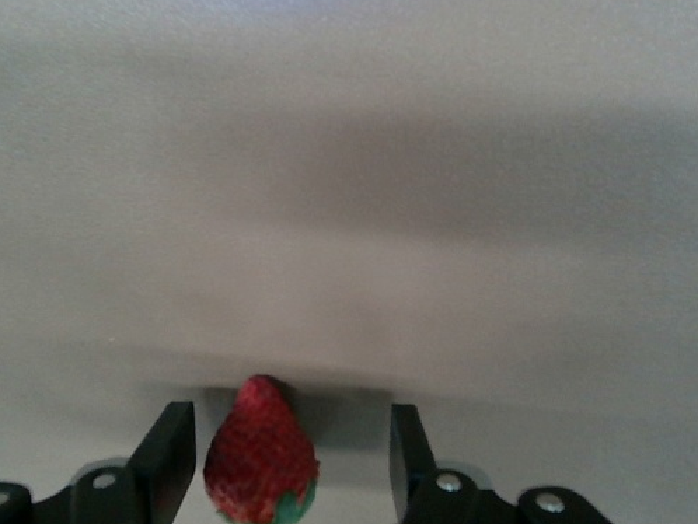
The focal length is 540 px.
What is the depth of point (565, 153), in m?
0.13
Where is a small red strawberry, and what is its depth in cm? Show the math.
Position in the image: (261, 470)
Opposite edges: (228, 416), (292, 521)
Size in pixels = √((292 − 228)² + (521 − 416)²) = 123 px
True size ≈ 3.1 cm
Distance = focal length × true size ÷ size in pixels = 540 × 3.1 ÷ 123 = 13.6 cm
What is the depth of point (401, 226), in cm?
14.0
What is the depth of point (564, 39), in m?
0.12
